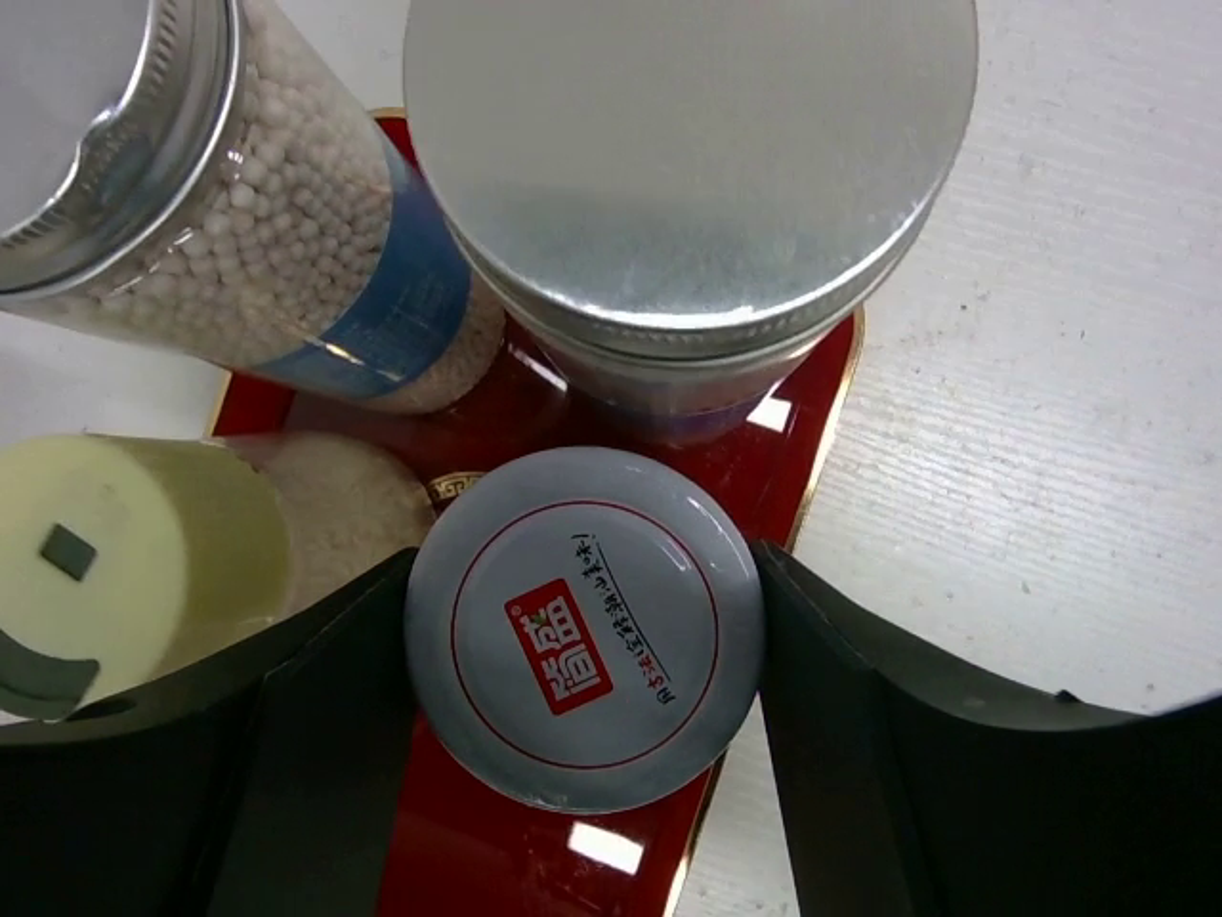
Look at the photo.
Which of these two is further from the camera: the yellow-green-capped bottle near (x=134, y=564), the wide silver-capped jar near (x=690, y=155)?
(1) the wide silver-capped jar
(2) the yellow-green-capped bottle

(2)

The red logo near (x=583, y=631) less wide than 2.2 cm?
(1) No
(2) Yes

(2)

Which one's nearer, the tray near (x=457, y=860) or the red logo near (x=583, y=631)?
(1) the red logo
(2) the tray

(1)

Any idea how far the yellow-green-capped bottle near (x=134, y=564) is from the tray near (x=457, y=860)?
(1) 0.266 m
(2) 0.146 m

(2)

